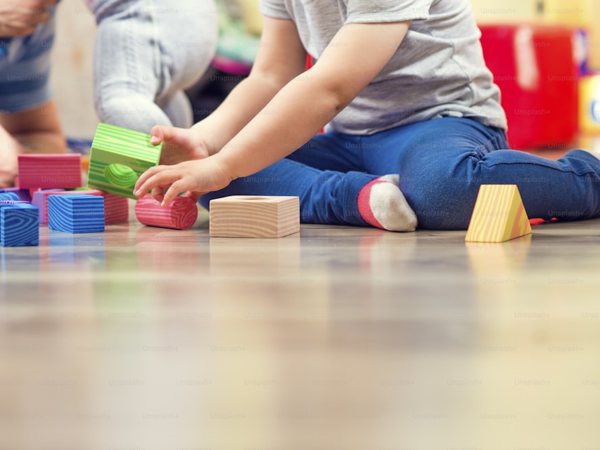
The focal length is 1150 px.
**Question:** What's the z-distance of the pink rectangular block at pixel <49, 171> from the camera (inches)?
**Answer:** It's roughly 54.4 in from the lens.

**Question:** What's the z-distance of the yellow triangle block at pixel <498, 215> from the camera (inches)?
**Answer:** It's roughly 44.3 in from the lens.

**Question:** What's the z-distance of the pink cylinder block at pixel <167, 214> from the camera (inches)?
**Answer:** It's roughly 49.6 in from the lens.

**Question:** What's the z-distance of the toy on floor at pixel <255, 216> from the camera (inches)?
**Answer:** It's roughly 46.3 in from the lens.

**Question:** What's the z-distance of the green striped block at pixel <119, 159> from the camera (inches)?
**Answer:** It's roughly 49.6 in from the lens.

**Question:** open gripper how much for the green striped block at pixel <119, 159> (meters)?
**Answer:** Something like 0.066 m.

